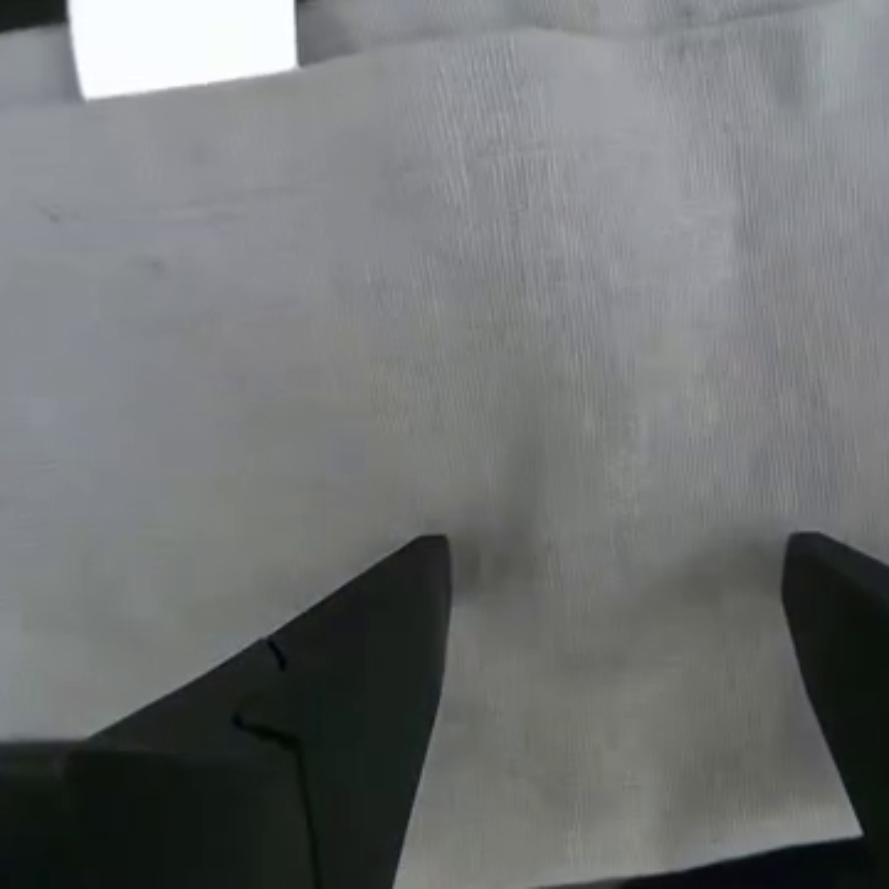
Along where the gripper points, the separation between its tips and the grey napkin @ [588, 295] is 0.6 inches.
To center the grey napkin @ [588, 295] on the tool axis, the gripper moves 0.3 inches to the left and 1.4 inches up.
